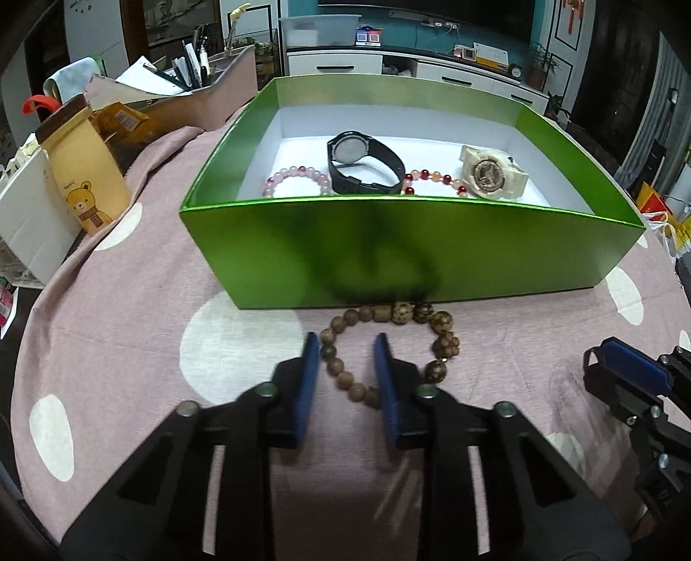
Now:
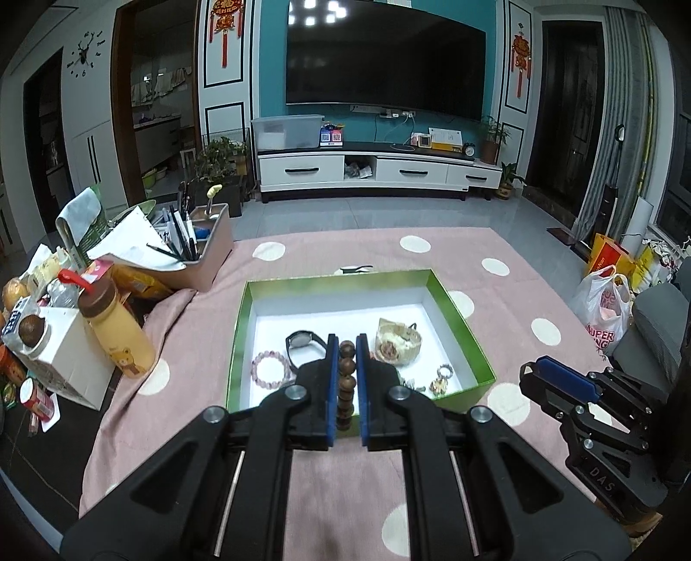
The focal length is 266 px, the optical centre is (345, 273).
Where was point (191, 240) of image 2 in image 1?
[203, 68]
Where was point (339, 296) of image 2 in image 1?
[405, 111]
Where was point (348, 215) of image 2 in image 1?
hidden
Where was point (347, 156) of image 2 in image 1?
[385, 57]
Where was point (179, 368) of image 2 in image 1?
[155, 208]
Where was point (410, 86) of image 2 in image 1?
out of view
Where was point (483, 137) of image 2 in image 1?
[531, 63]
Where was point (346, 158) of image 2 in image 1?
[384, 59]
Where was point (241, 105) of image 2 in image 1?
[267, 7]
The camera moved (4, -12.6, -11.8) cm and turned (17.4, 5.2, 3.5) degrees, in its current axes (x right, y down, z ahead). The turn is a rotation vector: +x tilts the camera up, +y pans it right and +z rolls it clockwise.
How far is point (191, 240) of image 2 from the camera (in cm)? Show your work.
In image 1: (203, 68)
Lens distortion: too large to triangulate
Estimated depth ≈ 41.5 cm
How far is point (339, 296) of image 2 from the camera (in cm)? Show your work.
In image 1: (405, 111)
Lens distortion: too large to triangulate
Estimated depth ≈ 39.5 cm
